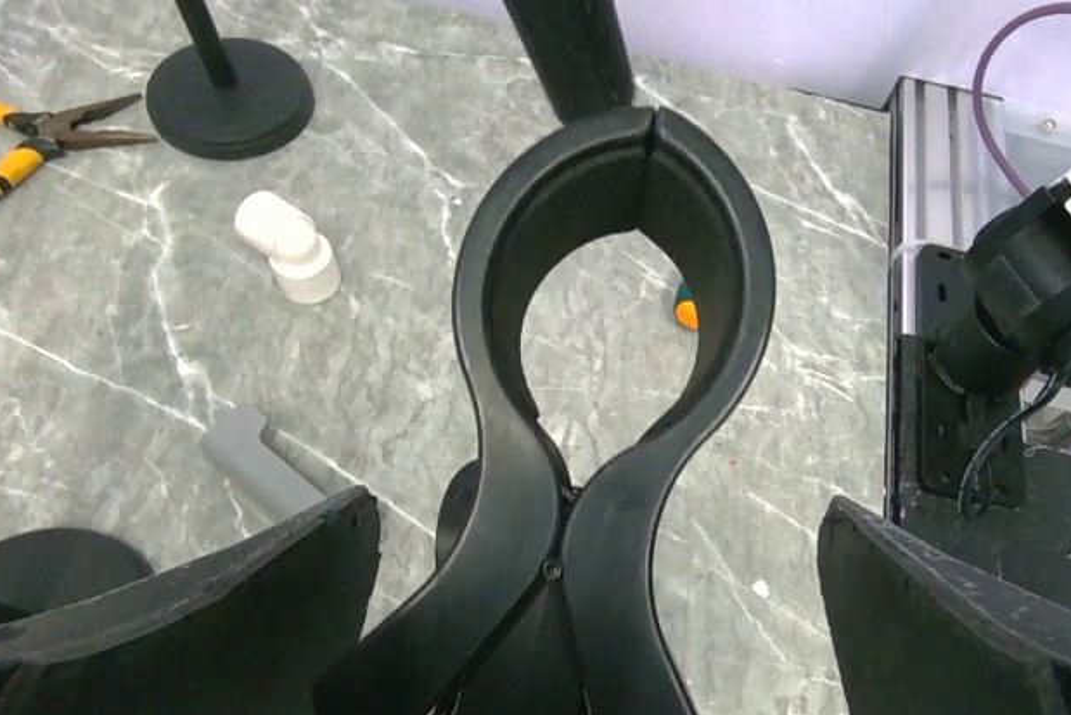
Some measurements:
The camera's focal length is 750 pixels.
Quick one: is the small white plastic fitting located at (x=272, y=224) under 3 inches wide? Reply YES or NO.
YES
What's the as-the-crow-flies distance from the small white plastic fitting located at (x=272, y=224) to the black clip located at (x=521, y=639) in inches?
16 inches
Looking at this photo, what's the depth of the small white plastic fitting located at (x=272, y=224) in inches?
17 inches
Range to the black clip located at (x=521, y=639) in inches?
4 inches
